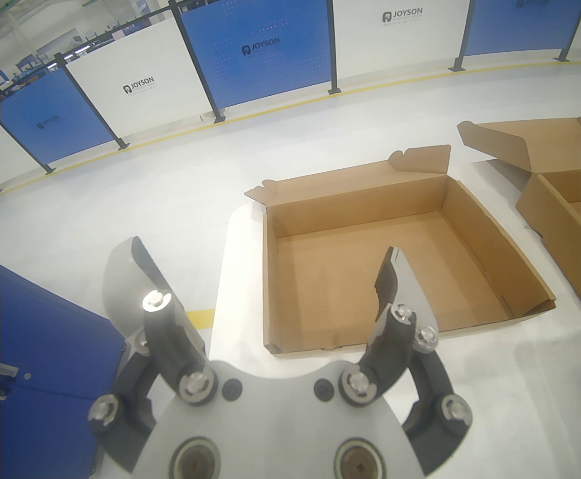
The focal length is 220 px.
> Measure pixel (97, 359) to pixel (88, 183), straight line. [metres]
2.74 meters
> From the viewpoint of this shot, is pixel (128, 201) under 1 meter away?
no
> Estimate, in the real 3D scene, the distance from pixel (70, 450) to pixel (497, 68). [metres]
4.90 meters
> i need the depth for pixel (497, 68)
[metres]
2.40 meters
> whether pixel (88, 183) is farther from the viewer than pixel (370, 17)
yes
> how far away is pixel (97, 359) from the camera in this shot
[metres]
0.90 meters
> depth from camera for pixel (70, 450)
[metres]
0.70 meters
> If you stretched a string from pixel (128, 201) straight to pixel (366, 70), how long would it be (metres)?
3.17 meters
